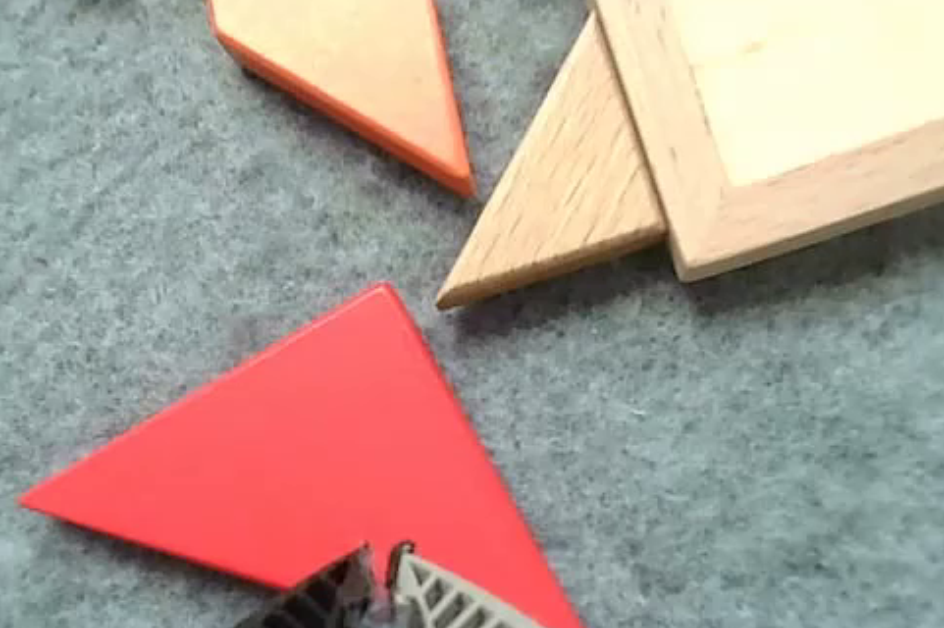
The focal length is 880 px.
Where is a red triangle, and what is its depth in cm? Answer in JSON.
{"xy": [336, 444], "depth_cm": 13.1}
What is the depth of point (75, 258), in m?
0.15
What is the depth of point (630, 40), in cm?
12.7
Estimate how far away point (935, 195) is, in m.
0.12
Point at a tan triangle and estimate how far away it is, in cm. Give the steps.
Pixel: (572, 205)
Endpoints: (513, 159), (658, 238)
Size in pixels = sqrt((658 - 513)^2 + (238 - 159)^2) = 165 px
Real size ≈ 2.4 cm
Depth = focal length * real size / size in pixels = 880 * 2.4 / 165 = 12.8 cm
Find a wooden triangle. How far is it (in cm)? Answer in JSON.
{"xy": [350, 44], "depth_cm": 13.3}
